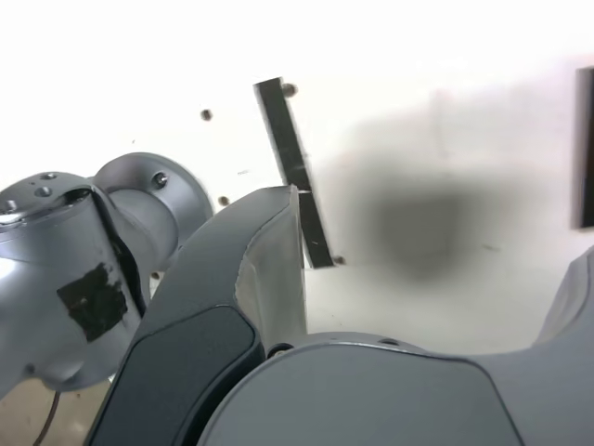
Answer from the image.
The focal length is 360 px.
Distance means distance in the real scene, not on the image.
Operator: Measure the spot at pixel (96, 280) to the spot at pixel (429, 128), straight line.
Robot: 22.2 cm
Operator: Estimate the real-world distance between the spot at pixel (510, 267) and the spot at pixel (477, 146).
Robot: 9.8 cm
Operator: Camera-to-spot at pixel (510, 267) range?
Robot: 26.8 cm
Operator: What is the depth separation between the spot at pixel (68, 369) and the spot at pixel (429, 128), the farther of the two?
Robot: 3.4 cm
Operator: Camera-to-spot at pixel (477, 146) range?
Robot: 23.5 cm
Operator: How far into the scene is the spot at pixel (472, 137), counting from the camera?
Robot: 23.3 cm
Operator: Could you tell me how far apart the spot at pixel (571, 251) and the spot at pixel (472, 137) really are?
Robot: 11.2 cm
